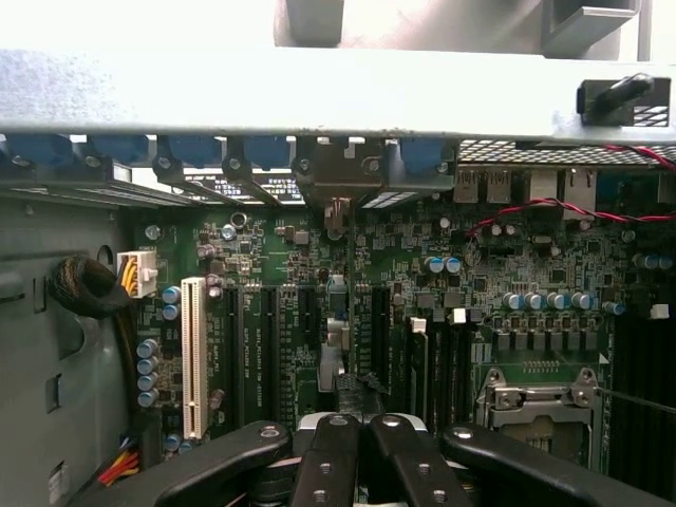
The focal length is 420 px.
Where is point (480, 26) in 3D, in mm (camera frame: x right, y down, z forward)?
(85, -137, 244)

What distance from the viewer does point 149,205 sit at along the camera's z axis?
0.667 feet

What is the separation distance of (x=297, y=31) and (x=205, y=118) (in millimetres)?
180

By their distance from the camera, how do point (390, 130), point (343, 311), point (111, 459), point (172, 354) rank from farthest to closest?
point (172, 354) > point (111, 459) > point (343, 311) > point (390, 130)

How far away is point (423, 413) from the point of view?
23.0cm

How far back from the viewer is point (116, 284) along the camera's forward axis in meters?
0.193

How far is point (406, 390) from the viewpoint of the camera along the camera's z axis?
0.777ft

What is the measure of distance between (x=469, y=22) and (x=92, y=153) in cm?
22.3

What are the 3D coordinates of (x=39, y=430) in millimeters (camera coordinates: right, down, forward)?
(-118, 68, 163)

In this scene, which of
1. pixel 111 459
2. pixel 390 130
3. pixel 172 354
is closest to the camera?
pixel 390 130

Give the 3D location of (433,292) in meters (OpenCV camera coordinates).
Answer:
(0.055, 0.019, 0.236)

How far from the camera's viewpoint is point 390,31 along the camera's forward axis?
0.241 meters

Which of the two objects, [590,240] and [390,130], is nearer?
[390,130]

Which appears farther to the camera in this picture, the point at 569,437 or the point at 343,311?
the point at 569,437

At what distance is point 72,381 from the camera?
7.27 inches

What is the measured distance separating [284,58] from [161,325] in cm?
19.0

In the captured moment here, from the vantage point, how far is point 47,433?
16.8 centimetres

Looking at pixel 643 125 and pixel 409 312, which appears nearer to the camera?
pixel 643 125

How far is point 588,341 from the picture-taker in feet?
0.780

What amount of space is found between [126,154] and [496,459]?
120 millimetres

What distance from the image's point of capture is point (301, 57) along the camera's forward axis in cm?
8.0

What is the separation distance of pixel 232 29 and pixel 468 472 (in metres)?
0.246

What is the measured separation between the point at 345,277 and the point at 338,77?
15.2 centimetres
